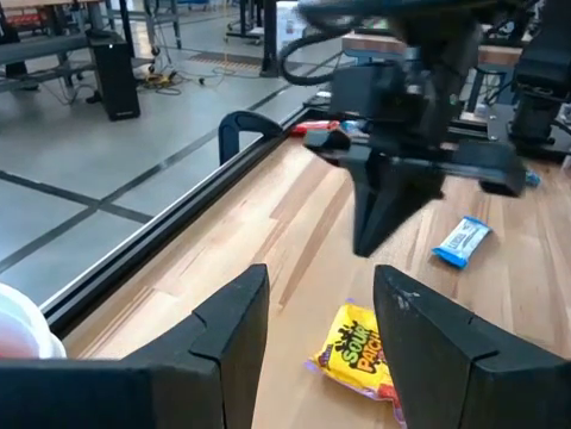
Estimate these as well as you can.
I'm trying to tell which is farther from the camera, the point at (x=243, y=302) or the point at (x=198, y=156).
point at (x=198, y=156)
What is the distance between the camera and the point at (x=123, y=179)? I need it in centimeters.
233
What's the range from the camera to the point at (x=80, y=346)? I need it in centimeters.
28
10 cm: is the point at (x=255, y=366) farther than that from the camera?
No.
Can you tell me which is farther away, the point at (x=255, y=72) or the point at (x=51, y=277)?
point at (x=255, y=72)
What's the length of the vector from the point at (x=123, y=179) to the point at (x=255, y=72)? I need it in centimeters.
276
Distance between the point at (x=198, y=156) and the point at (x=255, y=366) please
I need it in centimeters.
262
